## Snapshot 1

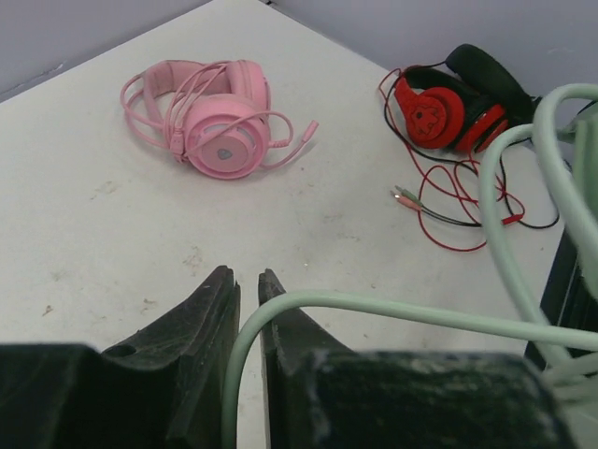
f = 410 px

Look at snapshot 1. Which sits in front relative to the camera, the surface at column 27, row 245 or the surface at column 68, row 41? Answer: The surface at column 27, row 245.
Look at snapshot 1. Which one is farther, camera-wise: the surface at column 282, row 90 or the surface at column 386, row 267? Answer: The surface at column 282, row 90.
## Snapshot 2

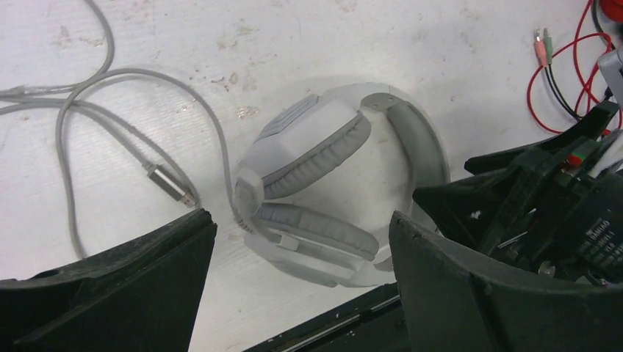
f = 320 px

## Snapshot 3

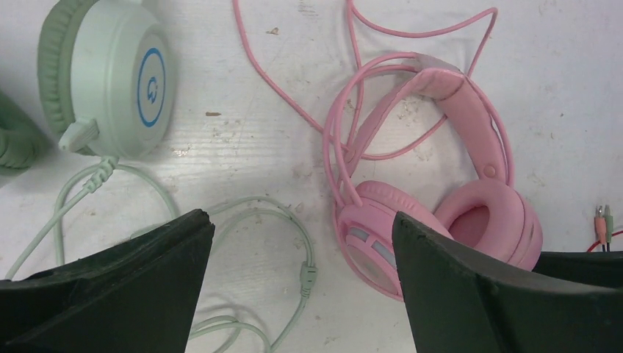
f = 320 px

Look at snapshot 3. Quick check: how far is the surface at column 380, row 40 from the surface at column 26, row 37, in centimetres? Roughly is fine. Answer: About 30 cm.
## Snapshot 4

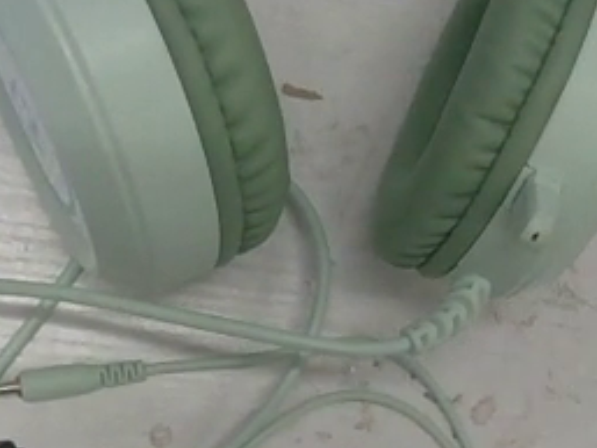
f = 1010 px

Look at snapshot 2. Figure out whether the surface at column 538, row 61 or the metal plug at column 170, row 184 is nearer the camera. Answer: The metal plug at column 170, row 184.
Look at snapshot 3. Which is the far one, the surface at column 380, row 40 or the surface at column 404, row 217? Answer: The surface at column 380, row 40.
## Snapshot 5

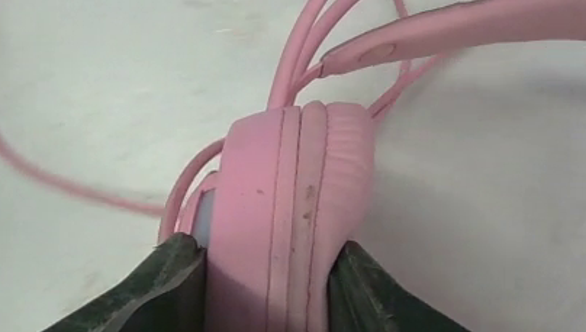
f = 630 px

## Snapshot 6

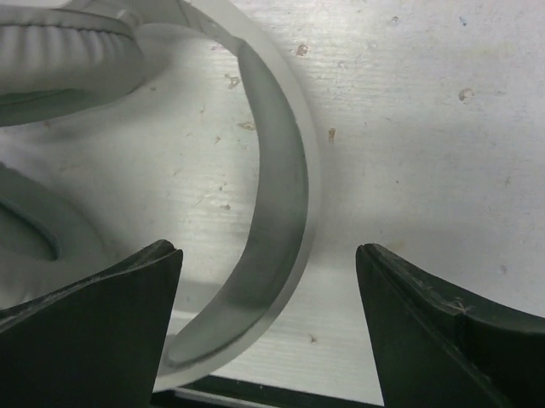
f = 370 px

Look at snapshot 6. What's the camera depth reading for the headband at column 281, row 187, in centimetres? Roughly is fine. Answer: About 16 cm.
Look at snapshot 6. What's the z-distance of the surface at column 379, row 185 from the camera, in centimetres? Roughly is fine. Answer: About 18 cm.
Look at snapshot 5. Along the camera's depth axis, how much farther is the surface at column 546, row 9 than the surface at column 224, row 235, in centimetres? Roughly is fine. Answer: About 4 cm.
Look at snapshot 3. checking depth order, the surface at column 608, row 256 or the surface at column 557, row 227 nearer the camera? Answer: The surface at column 608, row 256.
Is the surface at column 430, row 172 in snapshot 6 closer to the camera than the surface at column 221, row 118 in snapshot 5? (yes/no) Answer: Yes.
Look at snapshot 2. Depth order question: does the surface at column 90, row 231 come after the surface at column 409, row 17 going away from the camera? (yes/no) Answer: No.
